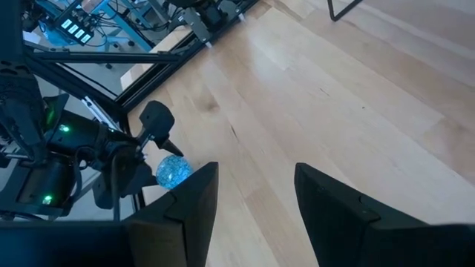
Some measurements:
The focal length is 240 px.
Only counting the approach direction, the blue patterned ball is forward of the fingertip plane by 256 millimetres.
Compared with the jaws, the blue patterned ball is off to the left.
